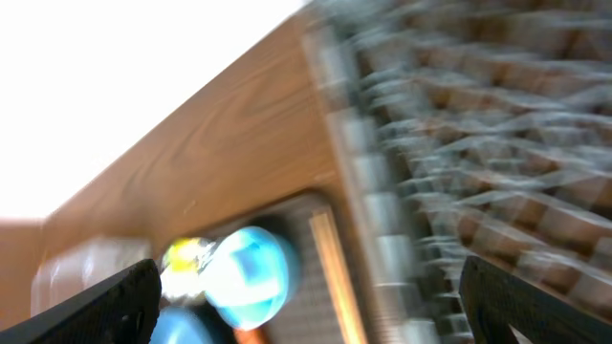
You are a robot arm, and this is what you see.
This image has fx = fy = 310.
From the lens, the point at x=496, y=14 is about 298 mm away.
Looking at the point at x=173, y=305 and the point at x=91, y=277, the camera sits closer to the point at x=173, y=305.
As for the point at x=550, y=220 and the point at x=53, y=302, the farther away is the point at x=53, y=302.
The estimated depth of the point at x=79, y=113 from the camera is 568 mm.
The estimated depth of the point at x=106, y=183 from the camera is 778 mm.
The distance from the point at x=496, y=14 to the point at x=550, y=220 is 198 mm.
